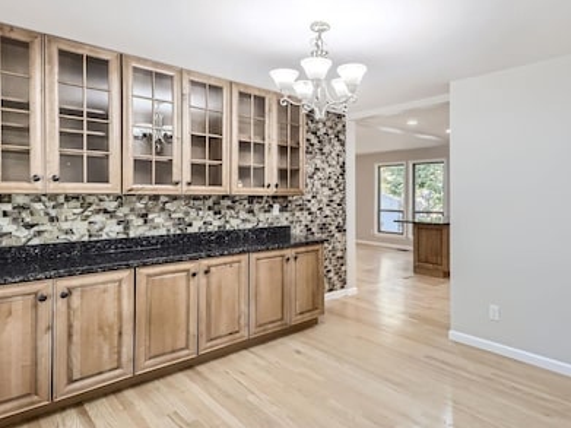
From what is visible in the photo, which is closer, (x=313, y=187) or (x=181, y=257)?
(x=181, y=257)

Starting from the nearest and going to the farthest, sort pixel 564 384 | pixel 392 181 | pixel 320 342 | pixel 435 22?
pixel 435 22, pixel 564 384, pixel 320 342, pixel 392 181

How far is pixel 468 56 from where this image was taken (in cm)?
295

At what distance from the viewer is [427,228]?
6.81m

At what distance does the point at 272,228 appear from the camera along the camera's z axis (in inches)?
180

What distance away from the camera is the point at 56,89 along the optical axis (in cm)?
285

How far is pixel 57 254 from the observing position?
10.3ft

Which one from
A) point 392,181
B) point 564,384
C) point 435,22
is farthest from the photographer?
point 392,181

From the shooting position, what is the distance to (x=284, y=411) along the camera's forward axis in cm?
265

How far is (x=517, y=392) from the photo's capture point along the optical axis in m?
2.79

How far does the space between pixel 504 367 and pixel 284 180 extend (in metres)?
2.60

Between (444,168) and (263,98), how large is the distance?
6192mm

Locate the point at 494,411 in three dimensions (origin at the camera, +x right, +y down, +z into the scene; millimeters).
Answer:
(1324, 1237, 2557)

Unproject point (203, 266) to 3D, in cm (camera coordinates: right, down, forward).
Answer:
(-64, 41, 334)

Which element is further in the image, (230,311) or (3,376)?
(230,311)

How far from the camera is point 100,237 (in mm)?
3369

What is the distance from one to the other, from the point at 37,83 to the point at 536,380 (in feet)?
13.4

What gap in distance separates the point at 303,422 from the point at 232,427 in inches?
16.2

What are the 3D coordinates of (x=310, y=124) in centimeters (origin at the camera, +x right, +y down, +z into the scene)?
(31, -106, 475)

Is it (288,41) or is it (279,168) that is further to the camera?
(279,168)

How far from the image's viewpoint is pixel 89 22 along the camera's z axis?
8.44ft

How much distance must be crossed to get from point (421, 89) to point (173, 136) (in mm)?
2432

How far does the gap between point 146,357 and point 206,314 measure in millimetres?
524
